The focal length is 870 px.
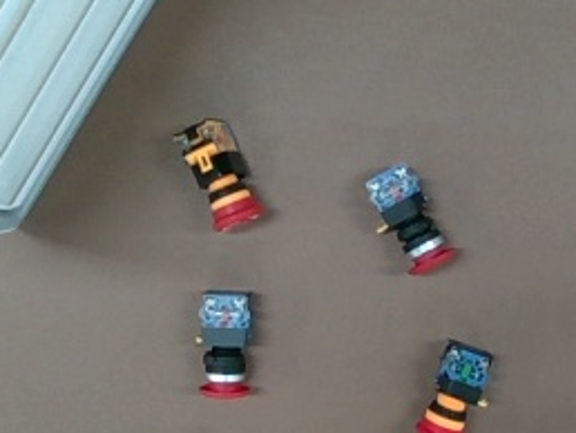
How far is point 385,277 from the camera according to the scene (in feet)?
2.135

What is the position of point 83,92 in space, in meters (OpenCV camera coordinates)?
(-0.142, -0.086, 0.645)

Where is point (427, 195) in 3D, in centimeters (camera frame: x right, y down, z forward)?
(10.5, -1.5, 64.5)

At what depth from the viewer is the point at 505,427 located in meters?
0.648

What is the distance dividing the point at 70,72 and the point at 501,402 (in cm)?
39.0

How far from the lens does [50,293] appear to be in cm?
67.5

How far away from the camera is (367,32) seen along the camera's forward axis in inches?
25.31

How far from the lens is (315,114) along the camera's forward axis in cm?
65.0

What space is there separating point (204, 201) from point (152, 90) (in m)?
0.088

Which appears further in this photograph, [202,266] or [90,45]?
[202,266]

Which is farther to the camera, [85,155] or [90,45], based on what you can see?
[85,155]

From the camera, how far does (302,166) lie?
0.652 meters

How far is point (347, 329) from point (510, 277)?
0.426ft

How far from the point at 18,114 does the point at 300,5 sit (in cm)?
21.2

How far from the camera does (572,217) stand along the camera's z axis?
0.635 metres

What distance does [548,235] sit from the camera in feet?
2.091

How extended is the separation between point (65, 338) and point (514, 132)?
0.372 metres

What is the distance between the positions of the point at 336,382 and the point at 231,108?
0.220 m

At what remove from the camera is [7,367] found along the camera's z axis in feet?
2.235

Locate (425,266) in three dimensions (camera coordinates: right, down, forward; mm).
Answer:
(102, 37, 630)

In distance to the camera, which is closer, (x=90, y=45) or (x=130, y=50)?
(x=90, y=45)
